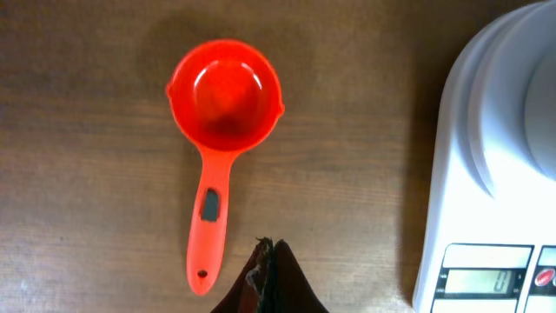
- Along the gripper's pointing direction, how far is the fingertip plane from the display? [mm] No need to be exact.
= 63
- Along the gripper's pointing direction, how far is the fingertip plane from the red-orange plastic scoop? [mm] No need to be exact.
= 100
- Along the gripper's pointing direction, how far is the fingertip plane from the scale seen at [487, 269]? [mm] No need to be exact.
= 67
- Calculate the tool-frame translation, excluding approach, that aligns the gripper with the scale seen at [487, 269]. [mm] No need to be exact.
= right: 143; down: 81
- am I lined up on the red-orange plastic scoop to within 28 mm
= Nope.
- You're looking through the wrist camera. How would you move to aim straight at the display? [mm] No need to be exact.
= right: 129; down: 87
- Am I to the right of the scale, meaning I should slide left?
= Nope.
